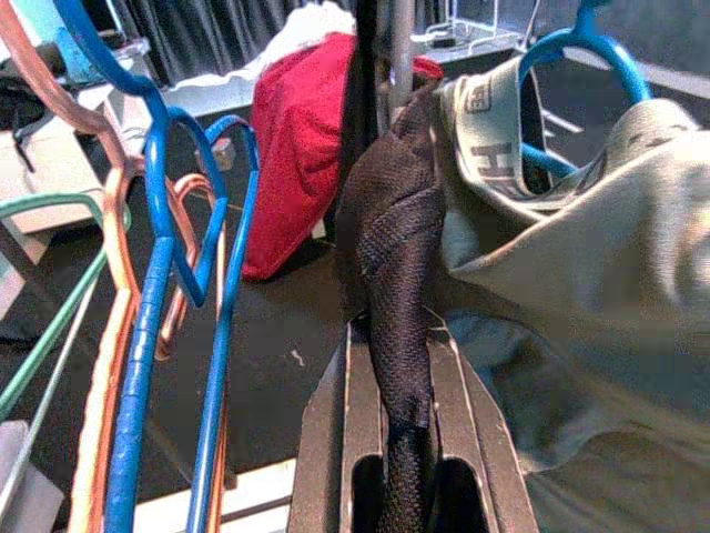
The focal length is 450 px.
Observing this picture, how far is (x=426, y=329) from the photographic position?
83mm

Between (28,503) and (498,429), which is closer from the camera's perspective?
(498,429)

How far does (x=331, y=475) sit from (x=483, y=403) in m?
0.027

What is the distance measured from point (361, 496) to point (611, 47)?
0.172 meters

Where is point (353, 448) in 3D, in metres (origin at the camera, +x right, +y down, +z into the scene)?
(0.000, 0.028, 0.067)

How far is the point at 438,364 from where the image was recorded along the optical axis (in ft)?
0.258

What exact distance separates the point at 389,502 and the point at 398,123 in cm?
8.0

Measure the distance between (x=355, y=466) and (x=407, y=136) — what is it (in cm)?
7.1

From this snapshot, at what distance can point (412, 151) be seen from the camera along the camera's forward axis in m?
0.099

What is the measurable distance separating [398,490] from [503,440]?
1.8 cm

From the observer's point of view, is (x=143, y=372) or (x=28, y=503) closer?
(x=143, y=372)

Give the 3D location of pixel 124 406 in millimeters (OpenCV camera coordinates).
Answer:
(-43, 27, 83)

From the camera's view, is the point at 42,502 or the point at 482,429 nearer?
the point at 482,429

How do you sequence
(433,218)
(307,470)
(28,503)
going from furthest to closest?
(28,503) > (433,218) > (307,470)

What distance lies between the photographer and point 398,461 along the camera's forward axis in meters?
0.070

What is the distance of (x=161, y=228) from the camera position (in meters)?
0.110

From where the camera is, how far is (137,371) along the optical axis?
0.293 feet

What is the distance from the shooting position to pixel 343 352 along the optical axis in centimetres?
8.4

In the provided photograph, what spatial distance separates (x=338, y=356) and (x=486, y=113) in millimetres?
122

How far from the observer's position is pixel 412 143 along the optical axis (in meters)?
0.101

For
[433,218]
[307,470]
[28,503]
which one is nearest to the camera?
[307,470]

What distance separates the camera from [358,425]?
7.0 centimetres

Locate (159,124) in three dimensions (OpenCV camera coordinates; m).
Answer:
(-0.063, -0.044, 0.142)
